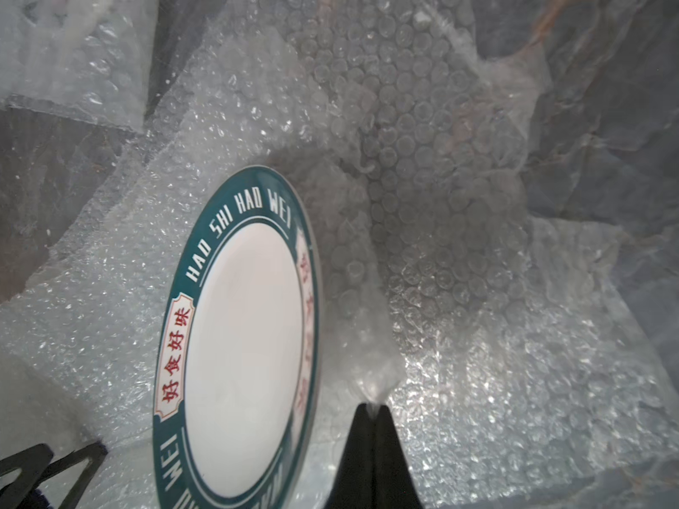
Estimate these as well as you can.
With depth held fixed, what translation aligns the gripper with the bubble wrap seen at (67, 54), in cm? Left by 20.9 cm; up by 11.5 cm.
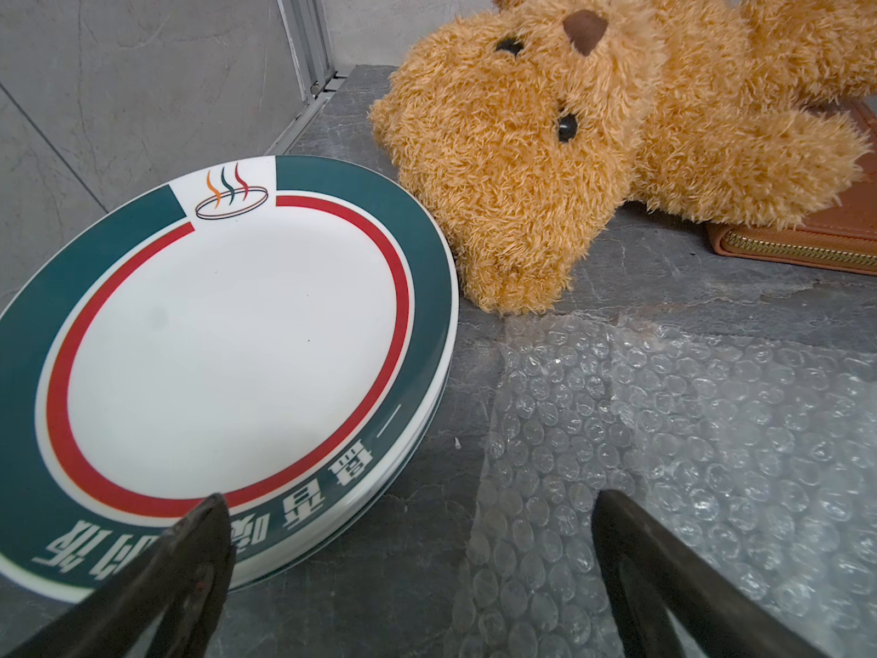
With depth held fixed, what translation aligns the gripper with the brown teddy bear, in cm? Right by 5.8 cm; up by 9.2 cm.
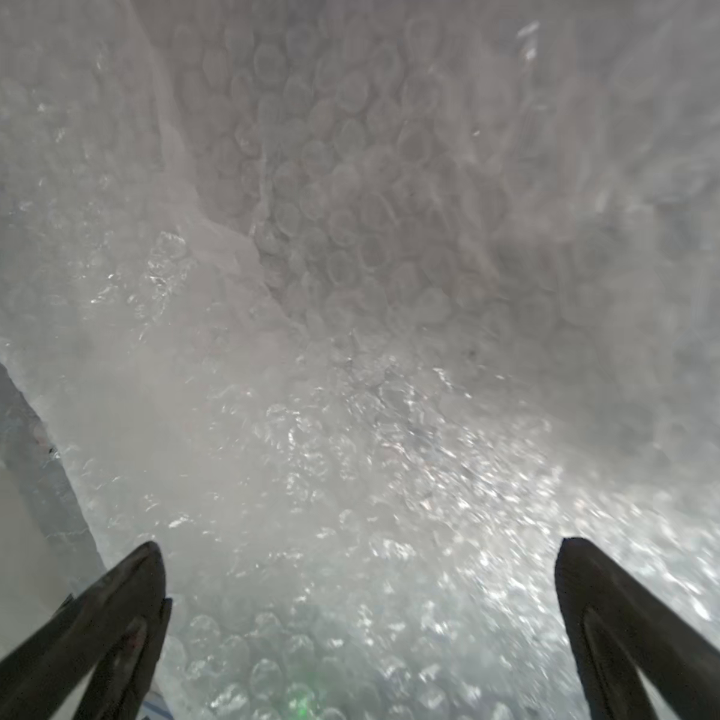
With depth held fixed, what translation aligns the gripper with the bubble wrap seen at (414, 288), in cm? Right by 1.6 cm; up by 4.9 cm.
